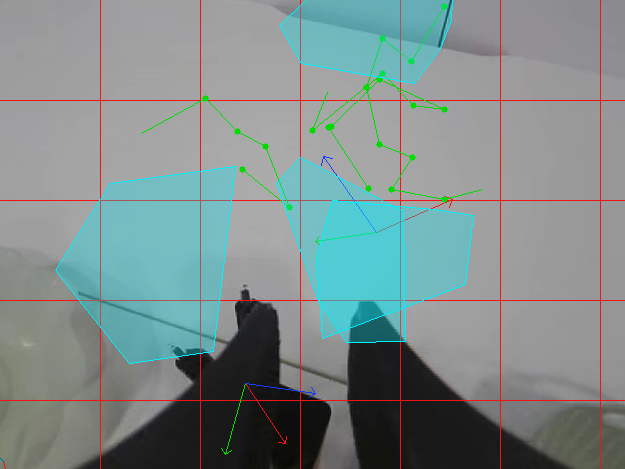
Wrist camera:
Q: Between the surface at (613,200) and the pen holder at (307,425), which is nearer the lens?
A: Looks like the pen holder at (307,425).
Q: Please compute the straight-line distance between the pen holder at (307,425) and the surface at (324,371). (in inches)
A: Somewhere around 5.0in.
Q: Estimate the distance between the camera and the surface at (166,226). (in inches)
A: Approximately 19.4in.
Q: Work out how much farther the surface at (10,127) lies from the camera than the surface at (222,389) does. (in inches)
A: About 19.9in.
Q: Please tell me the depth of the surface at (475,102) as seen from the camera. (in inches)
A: I'd estimate 26.1in.
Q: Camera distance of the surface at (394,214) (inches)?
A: Depth: 20.4in.
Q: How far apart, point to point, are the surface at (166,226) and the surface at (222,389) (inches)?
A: Straight line: 17.1in.
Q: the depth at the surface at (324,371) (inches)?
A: The surface at (324,371) sits about 15.8in away.
